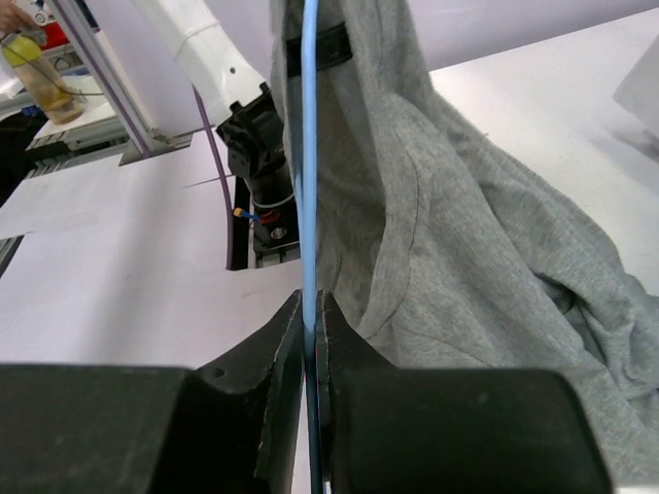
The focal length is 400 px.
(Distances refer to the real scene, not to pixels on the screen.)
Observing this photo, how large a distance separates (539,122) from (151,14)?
0.505 metres

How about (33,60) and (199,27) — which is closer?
(199,27)

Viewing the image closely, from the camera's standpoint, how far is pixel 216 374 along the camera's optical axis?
0.072 m

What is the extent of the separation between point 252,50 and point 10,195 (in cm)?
63.7

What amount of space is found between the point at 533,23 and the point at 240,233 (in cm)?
67.0

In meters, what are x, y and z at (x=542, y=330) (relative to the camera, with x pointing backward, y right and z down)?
(-0.236, 0.125, 0.046)

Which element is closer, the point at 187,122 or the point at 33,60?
the point at 187,122

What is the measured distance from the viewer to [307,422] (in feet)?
0.155

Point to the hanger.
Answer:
(309, 124)

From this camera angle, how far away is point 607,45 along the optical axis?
666 millimetres

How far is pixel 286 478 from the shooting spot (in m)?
0.073

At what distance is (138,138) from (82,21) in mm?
201

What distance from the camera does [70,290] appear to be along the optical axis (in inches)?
21.44

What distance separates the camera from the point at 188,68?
43.6 cm

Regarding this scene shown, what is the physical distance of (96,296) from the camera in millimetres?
521

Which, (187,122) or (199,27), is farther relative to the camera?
(187,122)

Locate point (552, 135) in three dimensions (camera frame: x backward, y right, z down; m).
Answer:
(-0.533, 0.297, -0.157)

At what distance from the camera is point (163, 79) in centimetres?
72.4
